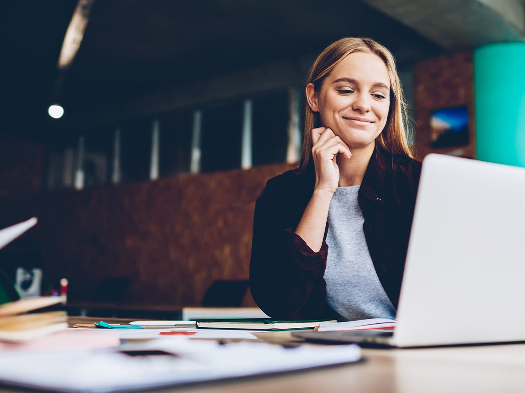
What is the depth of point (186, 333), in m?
0.970
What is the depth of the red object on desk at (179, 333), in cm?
100.9
